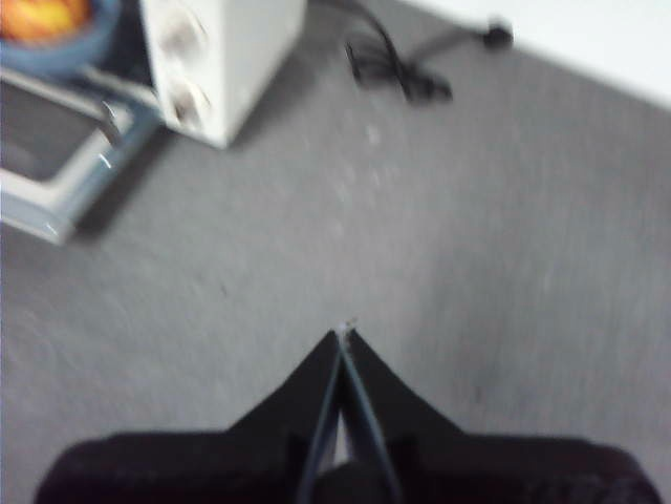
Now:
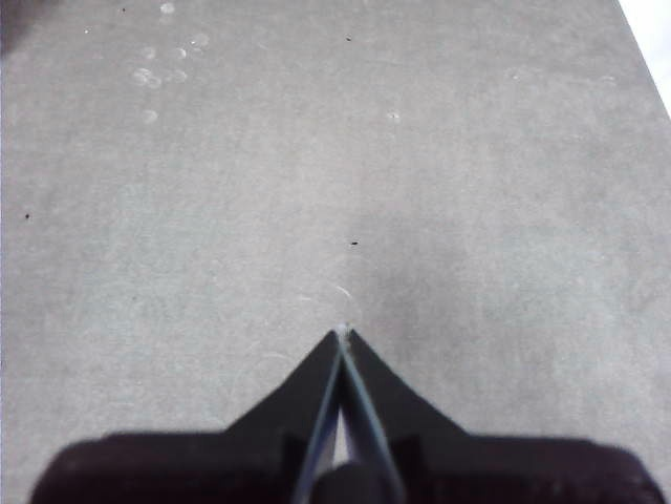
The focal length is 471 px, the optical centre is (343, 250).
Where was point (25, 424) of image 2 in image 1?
hidden
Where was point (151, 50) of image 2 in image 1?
[350, 166]
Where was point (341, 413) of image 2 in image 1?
on the gripper
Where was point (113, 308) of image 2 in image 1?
hidden
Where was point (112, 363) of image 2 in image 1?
hidden
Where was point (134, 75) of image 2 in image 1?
[332, 186]
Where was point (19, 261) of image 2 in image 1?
[210, 330]
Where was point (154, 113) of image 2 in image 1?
[340, 225]
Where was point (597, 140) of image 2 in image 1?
out of view
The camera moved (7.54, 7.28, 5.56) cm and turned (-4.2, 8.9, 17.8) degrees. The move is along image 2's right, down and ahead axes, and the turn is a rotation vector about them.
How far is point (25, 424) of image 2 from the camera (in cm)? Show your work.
Match in image 1: hidden, so can't triangulate
Depth ≈ 29.0 cm
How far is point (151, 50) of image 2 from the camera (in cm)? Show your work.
Match in image 1: (350, 166)
Lens distortion: small
Corrected for the turn = (350, 166) rotated by (4.2, -8.9, -17.8) degrees = (245, 142)
Disparity in x = 245 − 151 = 94 px
Pixels from centre = 245 − 343 = -98 px
Depth = (focal length × move right − pixels from centre × move ahead) / disparity = (471 × 7.54 − (-98) × 5.56) / 94 = (3551.34 − (-544.88)) / 94 = 4096.22 / 94 = 43.6 cm
